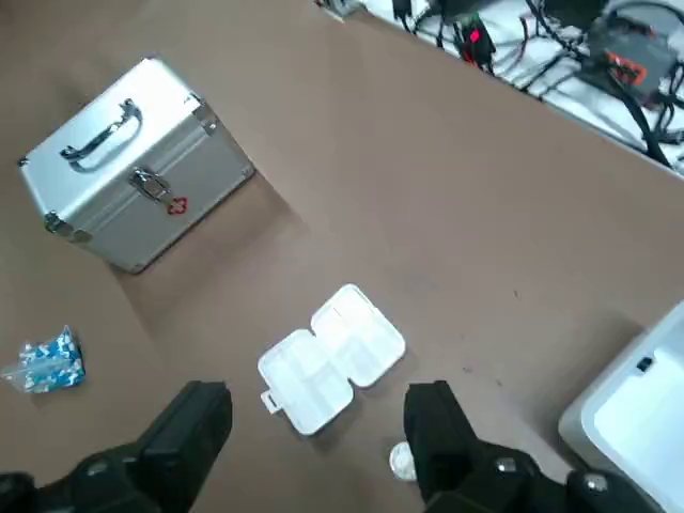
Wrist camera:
Distance of the silver carry case seen at (134, 162) from the lens? About 50.3 centimetres
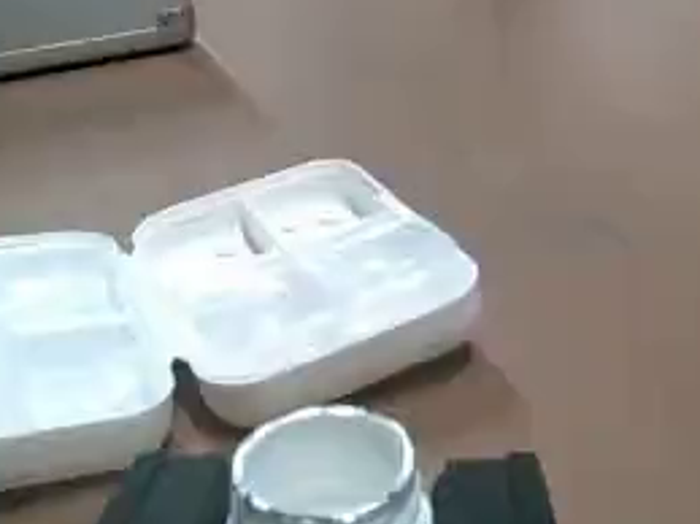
Distance of the surface at (444, 128) from the lens? About 43.0 centimetres
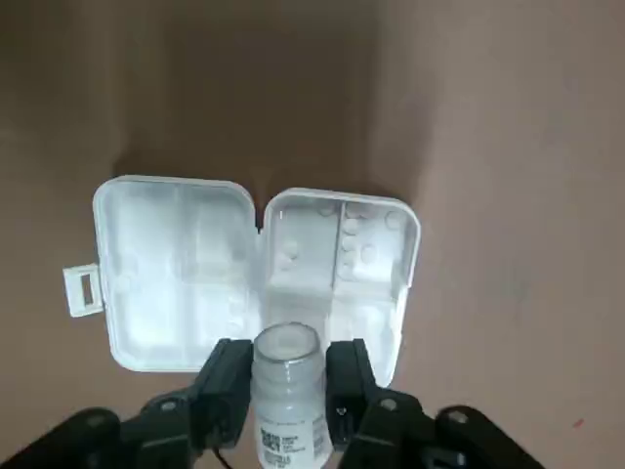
Distance of the medicine bottle seen at (285, 397) from the lens? About 12.2 centimetres
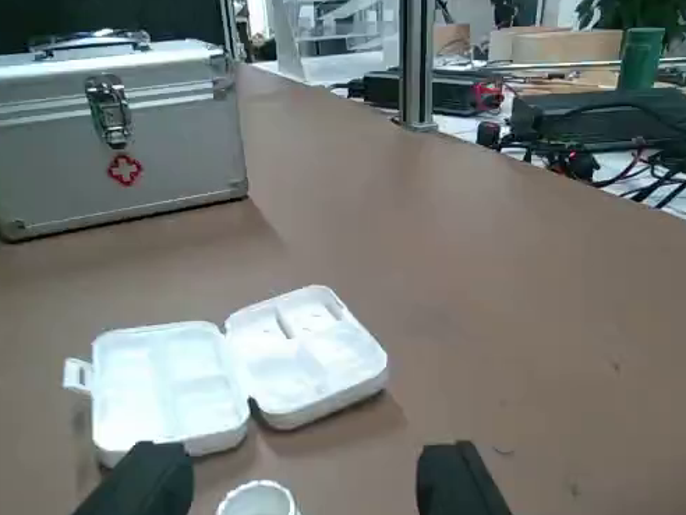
Distance of the open white pill box seen at (233, 367) from the lens? About 30.8 centimetres
